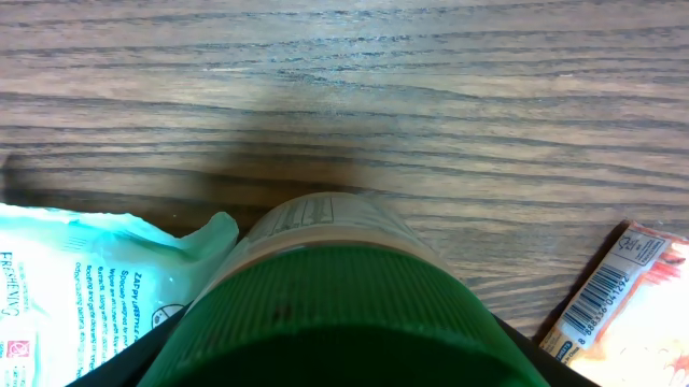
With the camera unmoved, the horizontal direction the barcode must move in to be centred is left.
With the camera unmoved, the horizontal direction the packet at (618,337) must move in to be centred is left.
